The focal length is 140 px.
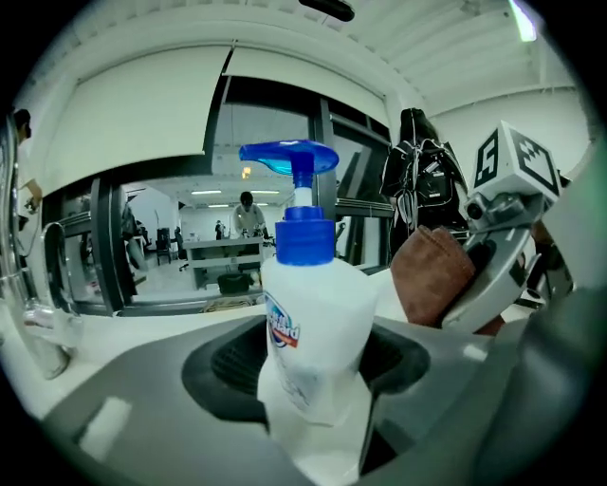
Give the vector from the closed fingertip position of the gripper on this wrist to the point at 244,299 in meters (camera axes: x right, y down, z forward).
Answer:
(-0.332, 0.251, 0.597)

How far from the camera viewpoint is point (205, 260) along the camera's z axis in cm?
162.4

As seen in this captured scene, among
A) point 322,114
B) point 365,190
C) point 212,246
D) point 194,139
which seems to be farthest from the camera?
point 212,246

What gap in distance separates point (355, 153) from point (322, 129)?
400mm

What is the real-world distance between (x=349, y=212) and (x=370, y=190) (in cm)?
40.1

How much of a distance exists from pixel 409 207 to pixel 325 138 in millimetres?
817

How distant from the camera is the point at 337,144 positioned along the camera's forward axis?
1.094m

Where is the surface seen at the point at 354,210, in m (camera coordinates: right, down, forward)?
(0.436, -0.288, 1.188)

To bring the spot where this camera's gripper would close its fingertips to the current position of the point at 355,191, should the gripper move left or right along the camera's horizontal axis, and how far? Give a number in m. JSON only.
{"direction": "right", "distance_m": 0.458}

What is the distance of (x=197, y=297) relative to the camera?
88.3cm

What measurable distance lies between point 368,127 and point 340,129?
38.0cm

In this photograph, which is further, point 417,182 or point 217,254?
point 217,254

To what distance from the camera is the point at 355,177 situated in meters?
1.211

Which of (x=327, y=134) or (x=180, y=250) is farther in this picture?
(x=180, y=250)

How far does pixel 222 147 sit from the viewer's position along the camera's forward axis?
267.5 centimetres

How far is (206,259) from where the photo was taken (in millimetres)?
1727

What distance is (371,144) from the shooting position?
48.98 inches

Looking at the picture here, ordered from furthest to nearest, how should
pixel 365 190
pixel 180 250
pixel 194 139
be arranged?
1. pixel 180 250
2. pixel 365 190
3. pixel 194 139

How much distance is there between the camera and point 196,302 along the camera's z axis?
32.14 inches

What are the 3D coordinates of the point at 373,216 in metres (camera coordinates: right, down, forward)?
(0.678, -0.259, 1.312)

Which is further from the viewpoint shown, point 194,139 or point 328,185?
point 328,185

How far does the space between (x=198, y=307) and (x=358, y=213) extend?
1426 millimetres

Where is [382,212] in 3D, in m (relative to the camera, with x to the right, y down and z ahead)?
(0.809, -0.321, 1.346)

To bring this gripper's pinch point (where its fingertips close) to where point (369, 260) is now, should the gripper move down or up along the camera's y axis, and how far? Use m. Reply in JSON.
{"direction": "down", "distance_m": 0.177}

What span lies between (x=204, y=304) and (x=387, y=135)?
7.856 ft

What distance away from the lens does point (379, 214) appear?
4.368 feet

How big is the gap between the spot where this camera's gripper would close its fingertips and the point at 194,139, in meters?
1.079
